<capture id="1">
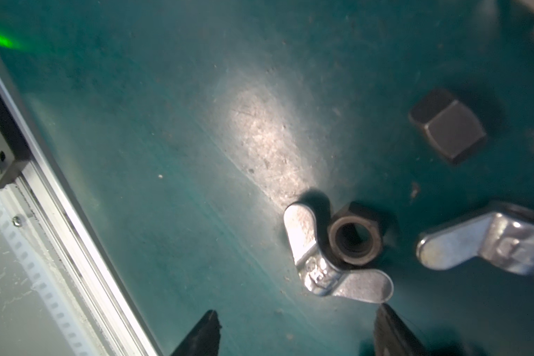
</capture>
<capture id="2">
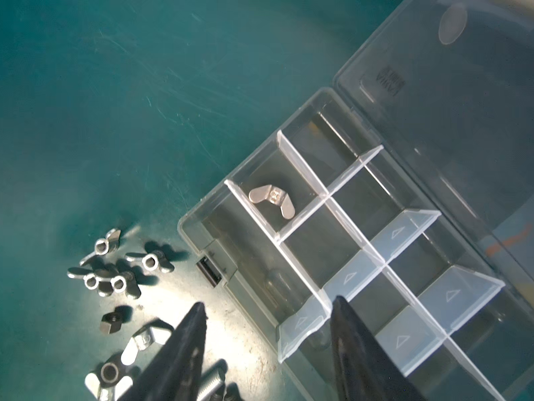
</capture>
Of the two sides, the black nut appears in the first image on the right.
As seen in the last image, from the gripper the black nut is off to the left.
